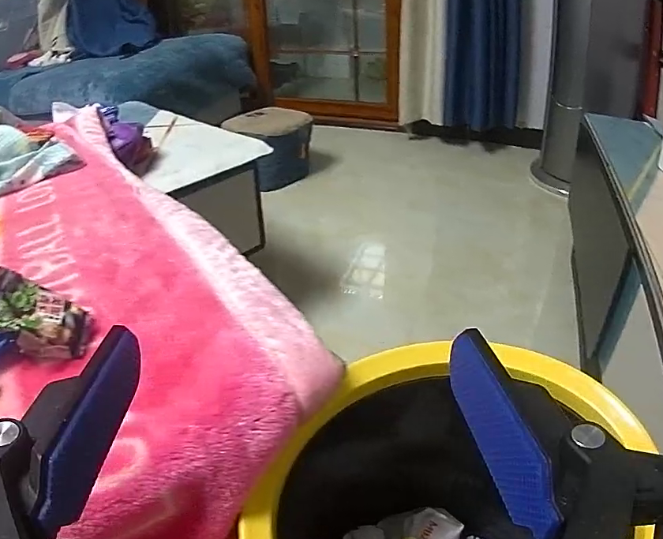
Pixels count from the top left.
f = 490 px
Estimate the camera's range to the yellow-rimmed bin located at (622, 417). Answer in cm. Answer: 29.0
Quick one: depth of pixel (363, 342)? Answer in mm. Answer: 1126
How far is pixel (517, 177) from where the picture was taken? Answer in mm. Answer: 1849
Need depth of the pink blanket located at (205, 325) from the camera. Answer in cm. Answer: 31.9
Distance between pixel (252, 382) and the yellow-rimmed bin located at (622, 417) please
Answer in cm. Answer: 25.7
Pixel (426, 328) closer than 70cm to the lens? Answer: No.
